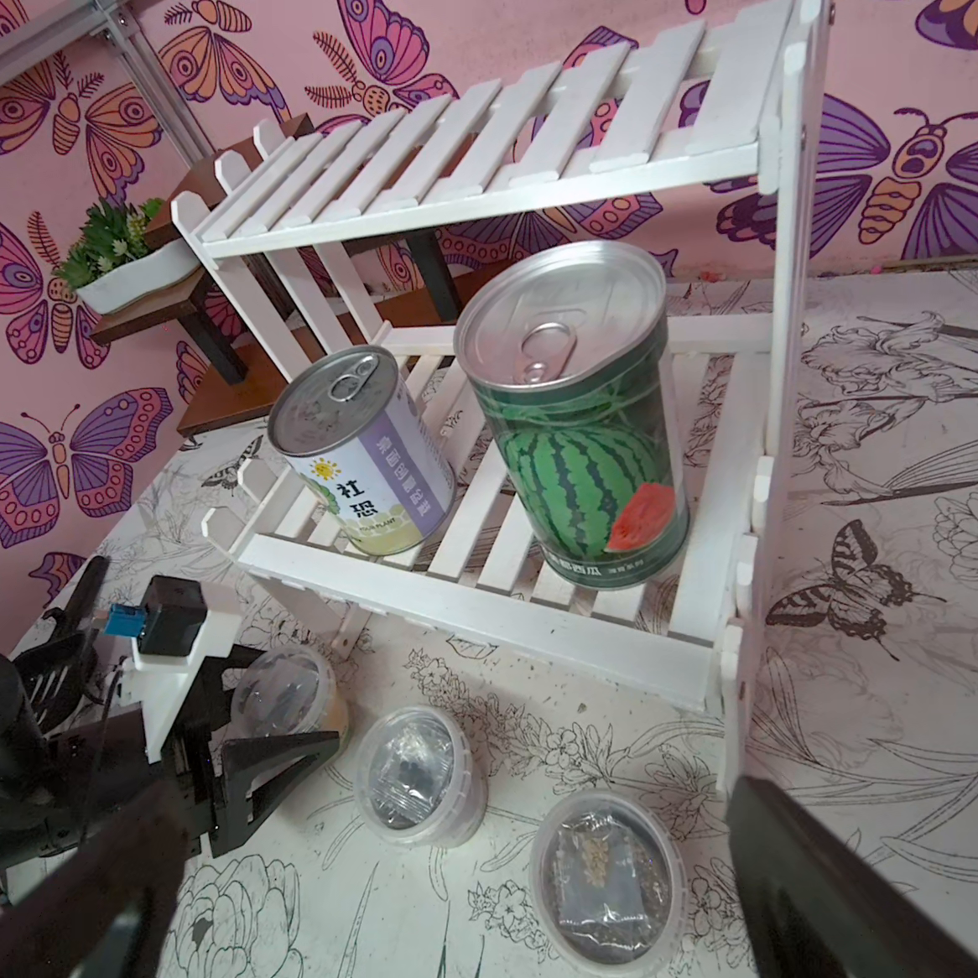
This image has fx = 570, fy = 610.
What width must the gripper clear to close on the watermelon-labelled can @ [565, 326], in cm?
Roughly 6.4 centimetres.
